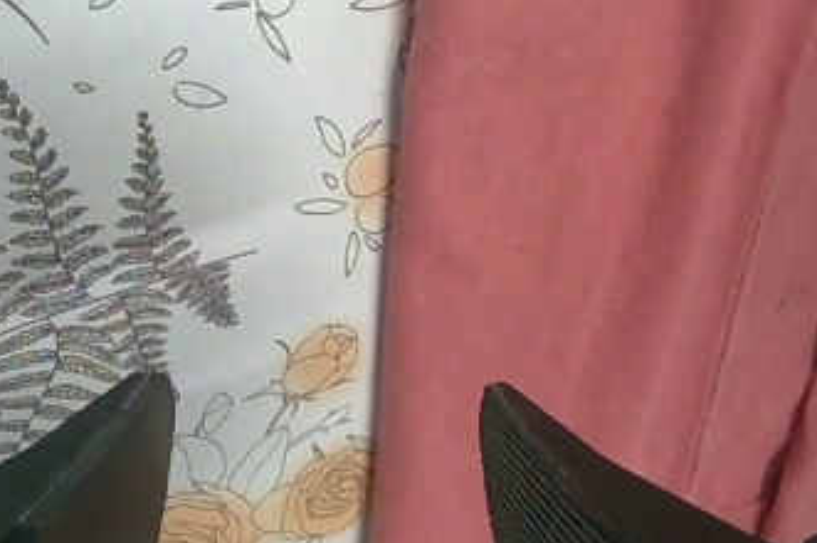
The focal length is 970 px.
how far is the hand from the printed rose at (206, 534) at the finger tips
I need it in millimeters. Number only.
83

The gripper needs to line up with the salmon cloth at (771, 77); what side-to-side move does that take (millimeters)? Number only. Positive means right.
106

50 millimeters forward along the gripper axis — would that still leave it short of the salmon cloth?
yes

